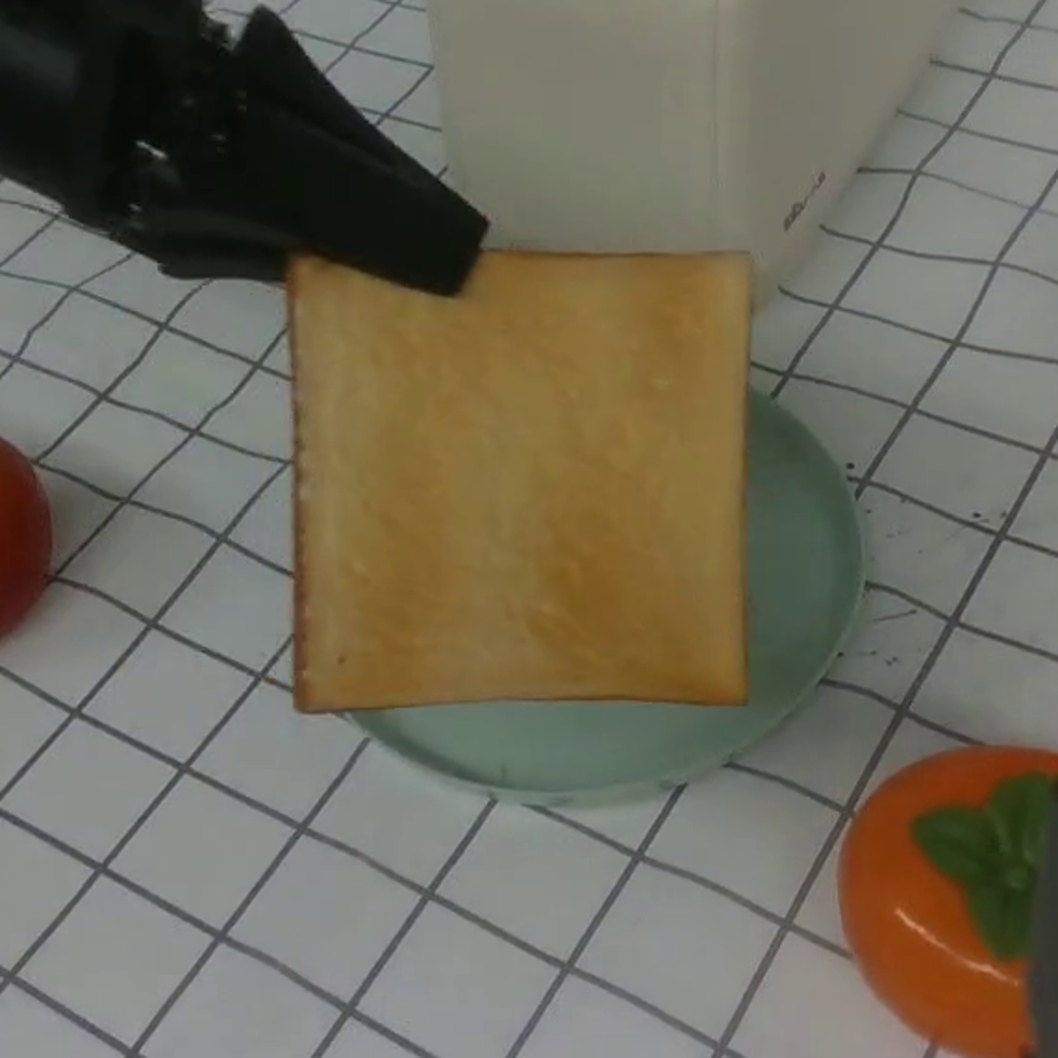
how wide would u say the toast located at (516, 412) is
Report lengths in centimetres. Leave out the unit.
11.5
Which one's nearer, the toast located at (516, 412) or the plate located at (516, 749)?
toast
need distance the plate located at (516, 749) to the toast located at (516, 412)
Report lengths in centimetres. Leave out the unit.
13.6
